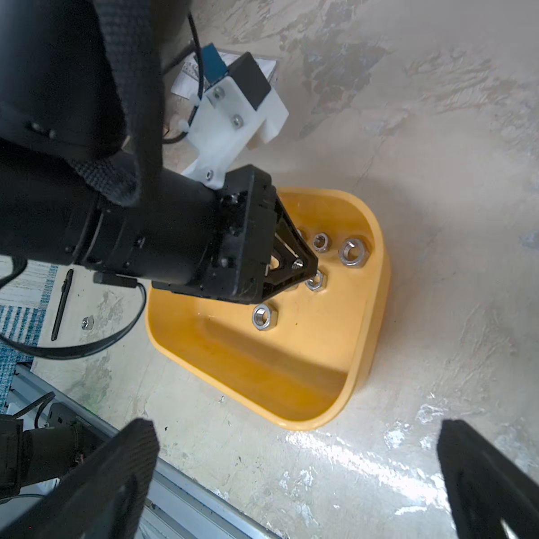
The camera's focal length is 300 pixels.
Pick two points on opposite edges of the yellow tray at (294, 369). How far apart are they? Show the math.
Actual span ≈ 17.9 cm
Opposite edges: (206, 381), (383, 243)
Span in pixels = sqrt((383 - 206)^2 + (381 - 243)^2) = 224 px
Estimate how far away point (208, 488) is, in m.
0.318
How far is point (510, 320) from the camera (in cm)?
21.0
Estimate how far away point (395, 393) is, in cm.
24.0
